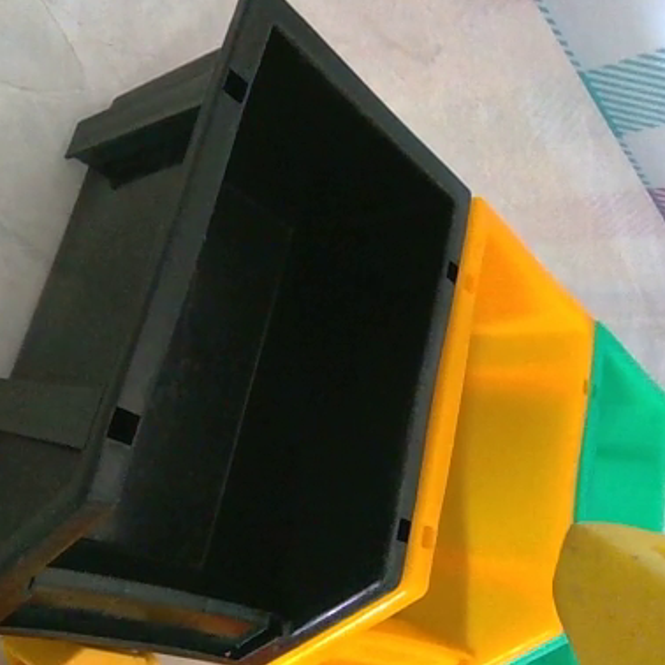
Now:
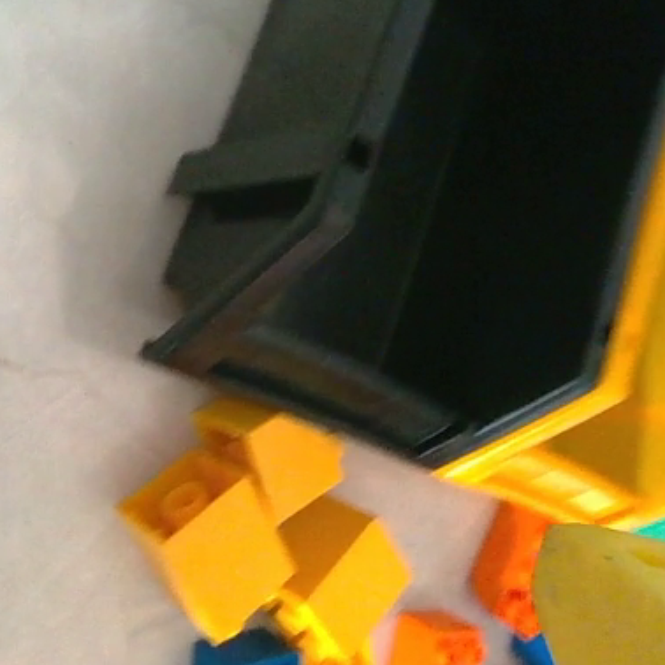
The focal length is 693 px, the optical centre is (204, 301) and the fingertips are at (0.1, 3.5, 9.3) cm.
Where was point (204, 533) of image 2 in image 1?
out of view
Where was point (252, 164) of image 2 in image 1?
[33, 416]
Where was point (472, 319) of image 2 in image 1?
[286, 508]
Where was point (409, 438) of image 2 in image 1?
[227, 644]
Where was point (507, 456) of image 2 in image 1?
[328, 648]
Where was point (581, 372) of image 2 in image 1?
[383, 571]
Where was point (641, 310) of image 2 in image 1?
[436, 499]
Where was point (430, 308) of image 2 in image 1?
[248, 494]
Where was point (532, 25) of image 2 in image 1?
[332, 212]
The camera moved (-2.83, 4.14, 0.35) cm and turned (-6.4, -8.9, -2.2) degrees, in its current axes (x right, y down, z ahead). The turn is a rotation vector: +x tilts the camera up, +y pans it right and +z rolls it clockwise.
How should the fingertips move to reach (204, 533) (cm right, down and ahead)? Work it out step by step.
Match in image 1: out of view, so can't triangulate
Depth by eye: about 19.1 cm
Right of the camera = (x - centre x) * depth / focal length = (204 - 204) * 19.1 / 693 = 0.0 cm
Down from the camera = (y - centre y) * depth / focal length = (533 - 301) * 19.1 / 693 = 6.4 cm
Offset = (right, down, depth) - fingertips = (0.0, 6.4, 19.1) - (0.1, 3.5, 9.3) = (-0.1, 2.9, 9.8) cm
Between the fingers? no
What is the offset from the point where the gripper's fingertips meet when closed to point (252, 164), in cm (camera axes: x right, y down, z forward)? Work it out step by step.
Match in image 1: (33, 416)
Lens distortion: small
With the camera's turn undone = (33, 416) rotated by (6.4, 8.9, 2.2) degrees = (143, 331)
Parallax in y = 331 - 164 = 167 px
Pixels from centre = 331 - 301 = 30 px
Depth = (focal length * move down - pixels from centre * move ahead) / parallax = (693 * 4.14 - 30 * 0.35) / 167 = (2869.02 - 10.5) / 167 = 2858.52 / 167 = 17.1 cm
Right of the camera = (x - centre x) * depth / focal length = (252 - 204) * 17.1 / 693 = 1.2 cm
Down from the camera = (y - centre y) * depth / focal length = (164 - 301) * 17.1 / 693 = -3.4 cm
Offset = (right, down, depth) - fingertips = (1.2, -3.4, 17.1) - (0.1, 3.5, 9.3) = (1.1, -6.9, 7.8) cm
Between the fingers? no
